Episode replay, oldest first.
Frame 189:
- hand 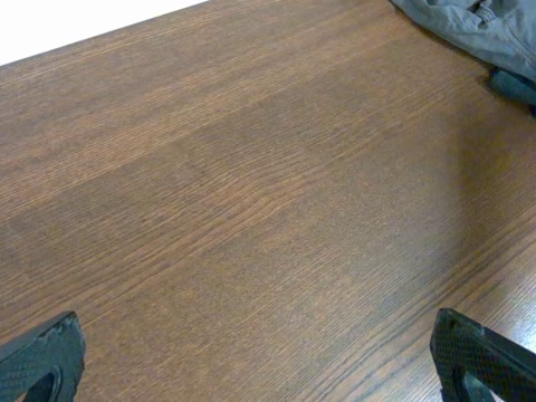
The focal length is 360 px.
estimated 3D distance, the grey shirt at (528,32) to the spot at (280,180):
14 inches
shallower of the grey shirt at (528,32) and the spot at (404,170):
The spot at (404,170)
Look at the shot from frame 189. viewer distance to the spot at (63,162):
12 inches
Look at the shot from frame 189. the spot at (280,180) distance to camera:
13 inches
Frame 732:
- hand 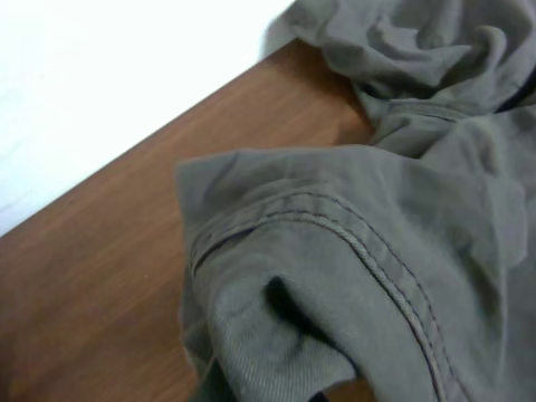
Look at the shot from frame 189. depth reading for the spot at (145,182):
12 inches
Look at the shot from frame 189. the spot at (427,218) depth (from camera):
14 inches
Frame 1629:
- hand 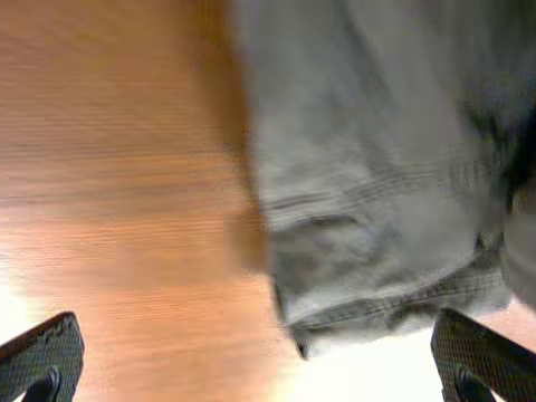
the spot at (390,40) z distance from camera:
8 inches
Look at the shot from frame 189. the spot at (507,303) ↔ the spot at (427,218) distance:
4 inches
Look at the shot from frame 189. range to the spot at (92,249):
11 inches
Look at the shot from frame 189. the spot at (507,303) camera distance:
13 inches
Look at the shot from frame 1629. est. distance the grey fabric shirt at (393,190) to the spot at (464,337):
6 inches
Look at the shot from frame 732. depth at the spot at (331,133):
13 inches
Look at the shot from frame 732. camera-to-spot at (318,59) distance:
15 inches
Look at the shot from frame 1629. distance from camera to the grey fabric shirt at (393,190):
9 inches
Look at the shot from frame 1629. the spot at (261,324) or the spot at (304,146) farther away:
The spot at (261,324)
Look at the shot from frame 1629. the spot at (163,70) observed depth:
7 inches
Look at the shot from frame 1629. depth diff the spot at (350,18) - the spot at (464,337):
4 inches
